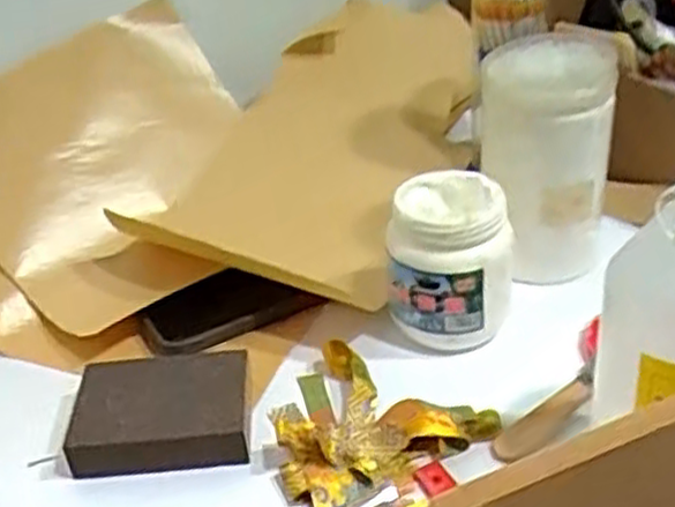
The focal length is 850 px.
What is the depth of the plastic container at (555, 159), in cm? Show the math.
Edges: (551, 33), (538, 284)
True span ≈ 16.9 cm
Span in the image = sqrt((551 - 538)^2 + (284 - 33)^2) = 251 px
Depth = focal length * true span / span in the image = 850 * 16.9 / 251 = 57.2 cm
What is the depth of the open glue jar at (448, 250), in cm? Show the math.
Edges: (448, 169), (448, 352)
True span ≈ 11.3 cm
Span in the image = 352 - 169 = 183 px
Depth = focal length * true span / span in the image = 850 * 11.3 / 183 = 52.5 cm
